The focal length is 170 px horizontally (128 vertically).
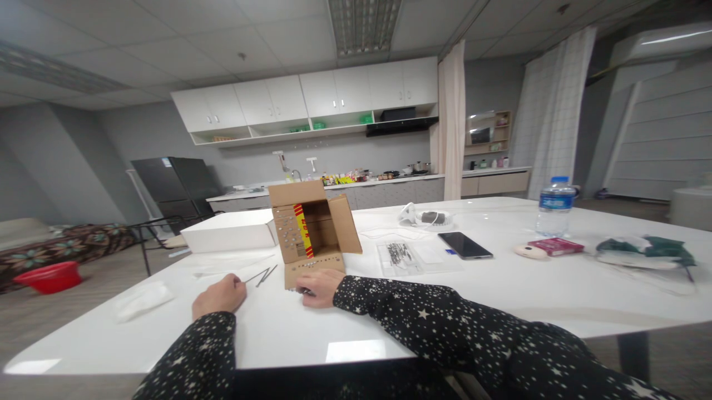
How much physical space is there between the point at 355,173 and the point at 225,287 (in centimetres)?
231.1

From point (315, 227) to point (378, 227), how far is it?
0.266 metres

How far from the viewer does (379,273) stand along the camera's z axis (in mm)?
435

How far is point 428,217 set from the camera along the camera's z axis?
0.662 meters

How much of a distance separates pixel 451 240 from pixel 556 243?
23.9cm

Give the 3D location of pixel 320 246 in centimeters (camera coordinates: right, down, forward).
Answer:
(-13.2, 21.8, 65.1)

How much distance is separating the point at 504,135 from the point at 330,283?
12.156 ft

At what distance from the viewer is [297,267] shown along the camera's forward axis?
1.485 feet

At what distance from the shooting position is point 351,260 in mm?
516

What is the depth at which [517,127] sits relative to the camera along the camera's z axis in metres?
2.628

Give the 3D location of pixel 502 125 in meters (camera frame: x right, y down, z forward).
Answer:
(2.191, -1.530, 2.612)

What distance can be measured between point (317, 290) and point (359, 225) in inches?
19.05

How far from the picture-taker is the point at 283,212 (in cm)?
47.5

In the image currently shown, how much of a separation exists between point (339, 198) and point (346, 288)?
0.263 metres

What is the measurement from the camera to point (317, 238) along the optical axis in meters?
0.656

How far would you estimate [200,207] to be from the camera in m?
2.634

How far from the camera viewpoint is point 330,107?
2.145 m

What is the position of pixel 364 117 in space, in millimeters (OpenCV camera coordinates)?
(120, -1491, 2305)
